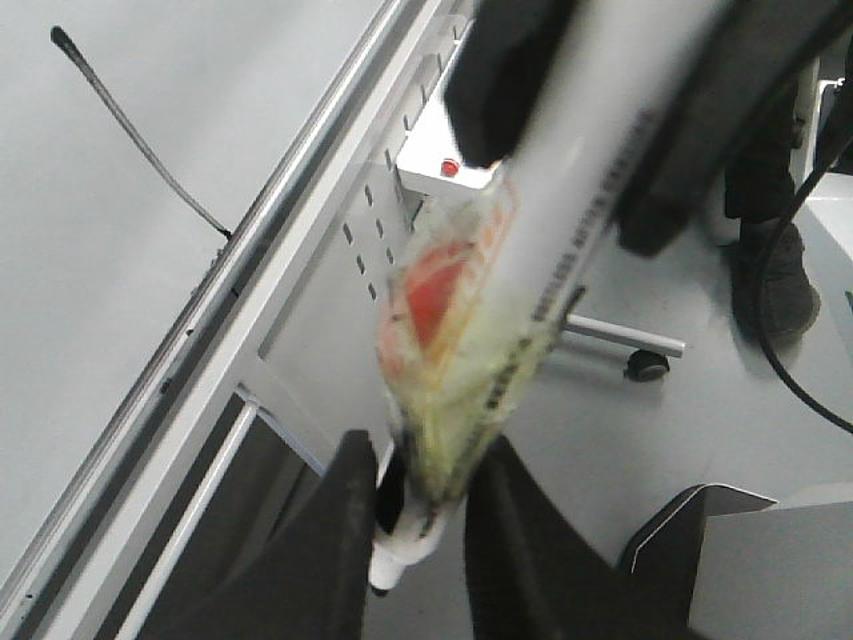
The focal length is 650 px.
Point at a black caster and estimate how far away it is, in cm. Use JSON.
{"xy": [647, 366], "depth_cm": 120.5}
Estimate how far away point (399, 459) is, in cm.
10.3
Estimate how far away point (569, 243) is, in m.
0.071
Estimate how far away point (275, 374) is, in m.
0.448
